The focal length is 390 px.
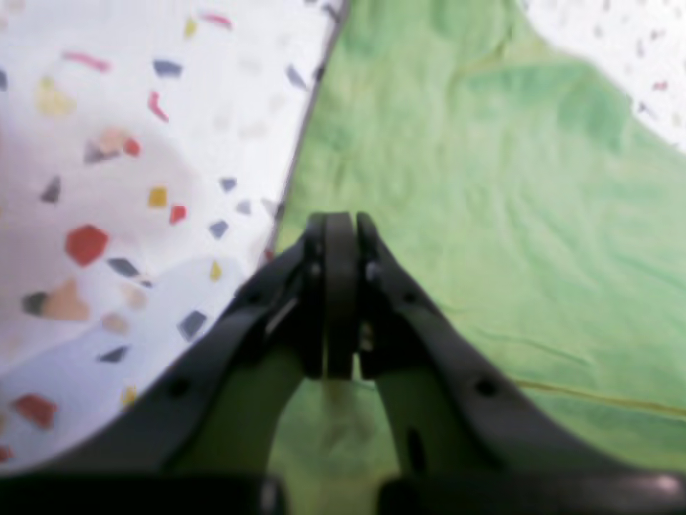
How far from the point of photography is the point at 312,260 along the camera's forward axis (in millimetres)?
100

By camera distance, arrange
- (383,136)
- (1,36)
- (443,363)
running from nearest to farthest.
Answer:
(443,363)
(1,36)
(383,136)

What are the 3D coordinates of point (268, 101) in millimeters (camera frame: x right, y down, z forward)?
(-32, -66, 164)

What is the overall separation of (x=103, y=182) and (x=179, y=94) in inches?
1.74

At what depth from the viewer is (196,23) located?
152 mm

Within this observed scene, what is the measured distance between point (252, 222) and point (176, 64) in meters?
0.067

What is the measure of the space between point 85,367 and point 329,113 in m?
0.142

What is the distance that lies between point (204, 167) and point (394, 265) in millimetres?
96

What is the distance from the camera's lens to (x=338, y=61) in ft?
0.583

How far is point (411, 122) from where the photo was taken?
194mm

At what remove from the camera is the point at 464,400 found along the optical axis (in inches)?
2.45

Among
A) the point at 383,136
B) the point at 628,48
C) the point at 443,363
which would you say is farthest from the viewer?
the point at 628,48

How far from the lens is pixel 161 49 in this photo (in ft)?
0.483

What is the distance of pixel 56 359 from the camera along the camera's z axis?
5.28 inches

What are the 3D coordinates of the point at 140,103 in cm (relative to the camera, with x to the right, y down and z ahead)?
(-7.6, -5.8, 14.4)

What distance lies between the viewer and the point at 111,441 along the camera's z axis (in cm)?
5.4

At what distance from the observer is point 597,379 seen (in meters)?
0.256

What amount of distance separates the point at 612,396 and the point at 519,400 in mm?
262

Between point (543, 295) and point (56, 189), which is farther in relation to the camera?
point (543, 295)

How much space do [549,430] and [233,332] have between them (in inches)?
2.22

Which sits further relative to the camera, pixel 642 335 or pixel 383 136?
pixel 642 335

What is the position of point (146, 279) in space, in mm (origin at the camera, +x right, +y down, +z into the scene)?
(-75, 8, 146)

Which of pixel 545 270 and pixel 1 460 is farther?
pixel 545 270
